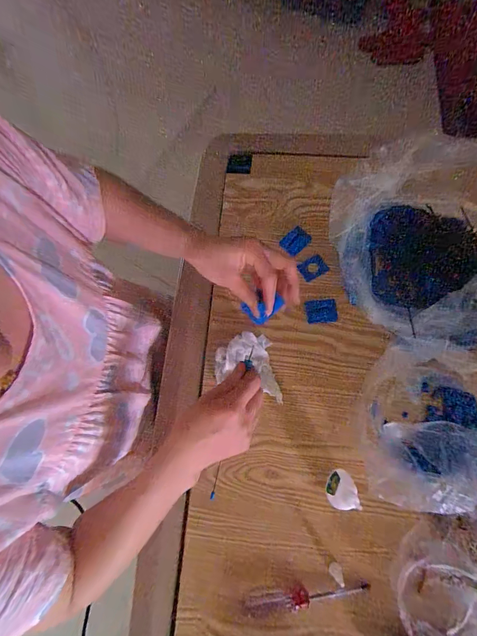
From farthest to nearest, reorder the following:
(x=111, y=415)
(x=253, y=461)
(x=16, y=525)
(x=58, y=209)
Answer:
(x=253, y=461)
(x=111, y=415)
(x=58, y=209)
(x=16, y=525)

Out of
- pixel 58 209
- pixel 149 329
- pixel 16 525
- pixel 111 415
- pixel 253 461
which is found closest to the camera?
pixel 16 525

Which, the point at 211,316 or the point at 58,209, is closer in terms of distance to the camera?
the point at 58,209

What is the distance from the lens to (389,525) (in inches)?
15.28

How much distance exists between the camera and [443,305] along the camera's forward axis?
1.329 ft

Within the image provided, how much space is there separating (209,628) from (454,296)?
511 millimetres

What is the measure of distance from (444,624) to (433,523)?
9.6cm

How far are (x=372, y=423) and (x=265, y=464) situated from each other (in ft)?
0.502

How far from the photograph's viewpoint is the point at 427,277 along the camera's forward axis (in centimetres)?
40.7

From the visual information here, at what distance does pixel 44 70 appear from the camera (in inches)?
11.24

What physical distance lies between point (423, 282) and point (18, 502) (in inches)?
19.59

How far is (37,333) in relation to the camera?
274 millimetres

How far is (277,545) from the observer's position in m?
0.389

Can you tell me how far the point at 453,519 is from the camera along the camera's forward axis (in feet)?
1.227

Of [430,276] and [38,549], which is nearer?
[38,549]

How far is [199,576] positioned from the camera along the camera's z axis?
15.19 inches

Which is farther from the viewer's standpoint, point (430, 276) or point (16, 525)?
point (430, 276)

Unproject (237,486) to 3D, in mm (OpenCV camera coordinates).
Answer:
(-2, 223, 410)

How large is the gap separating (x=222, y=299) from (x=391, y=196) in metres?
0.258

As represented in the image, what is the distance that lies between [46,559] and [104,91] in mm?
445

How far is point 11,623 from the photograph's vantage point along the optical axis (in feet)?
0.829

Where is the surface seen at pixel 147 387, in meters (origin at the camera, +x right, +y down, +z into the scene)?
(-0.138, 0.106, 0.471)

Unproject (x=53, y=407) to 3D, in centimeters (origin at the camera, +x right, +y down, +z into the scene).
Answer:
(-17.3, 8.3, 29.0)
